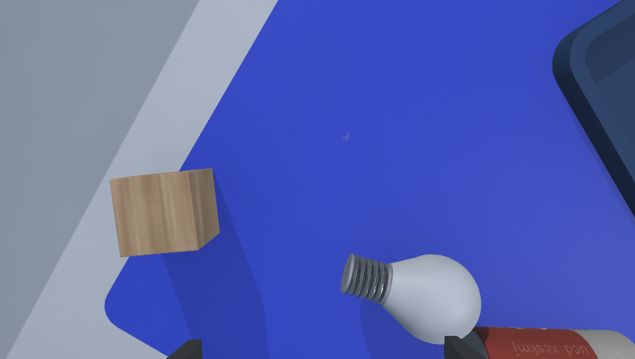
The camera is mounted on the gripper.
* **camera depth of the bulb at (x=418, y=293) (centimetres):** 13
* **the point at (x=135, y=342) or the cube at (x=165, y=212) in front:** cube at (x=165, y=212)
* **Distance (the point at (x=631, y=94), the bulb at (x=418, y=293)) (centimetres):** 13
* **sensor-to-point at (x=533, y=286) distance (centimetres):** 16
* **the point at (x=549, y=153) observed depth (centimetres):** 16
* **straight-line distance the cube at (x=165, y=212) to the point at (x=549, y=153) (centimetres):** 16
